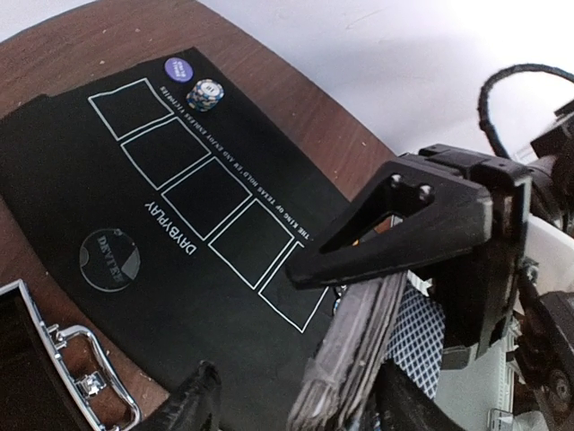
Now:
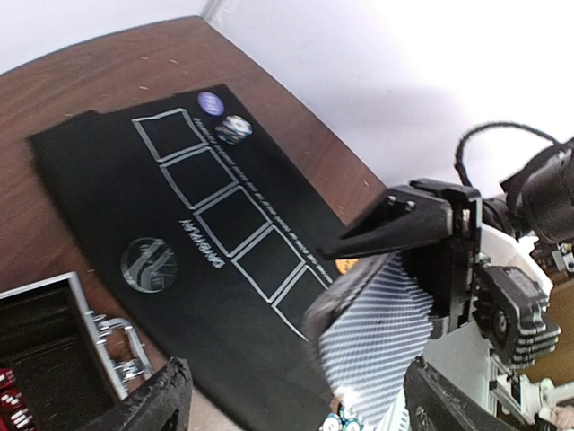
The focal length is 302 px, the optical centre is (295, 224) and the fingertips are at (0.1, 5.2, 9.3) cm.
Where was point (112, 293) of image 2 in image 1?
[70, 296]
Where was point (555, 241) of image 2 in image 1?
out of view
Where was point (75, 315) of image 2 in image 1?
[29, 328]
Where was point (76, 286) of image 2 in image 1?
[26, 296]
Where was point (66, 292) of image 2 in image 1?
[17, 302]
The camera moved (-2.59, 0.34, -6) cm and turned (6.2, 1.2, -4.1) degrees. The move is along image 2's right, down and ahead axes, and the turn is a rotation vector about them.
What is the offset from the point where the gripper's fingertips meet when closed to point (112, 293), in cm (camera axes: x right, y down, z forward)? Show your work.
Match in image 1: (70, 296)
Lens distortion: too large to triangulate
Depth by eye ≈ 26.3 cm
Right of the camera ≈ -18.6 cm
Down from the camera ≈ 7.0 cm
Offset = (right, down, depth) − fingertips = (-18.6, 7.0, 26.3) − (0.1, 5.2, 9.3) = (-18.7, 1.8, 17.0) cm
Would the fingertips close on that exact spot? no
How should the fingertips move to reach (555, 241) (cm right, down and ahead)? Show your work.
Match in image 1: out of view, so can't triangulate
Depth by eye ≈ 16.2 cm
Right of the camera ≈ 18.7 cm
Down from the camera ≈ 1.2 cm
Offset = (right, down, depth) − fingertips = (18.7, 1.2, 16.2) − (0.1, 5.2, 9.3) = (18.6, -4.0, 6.9) cm
Would the fingertips close on that exact spot? no
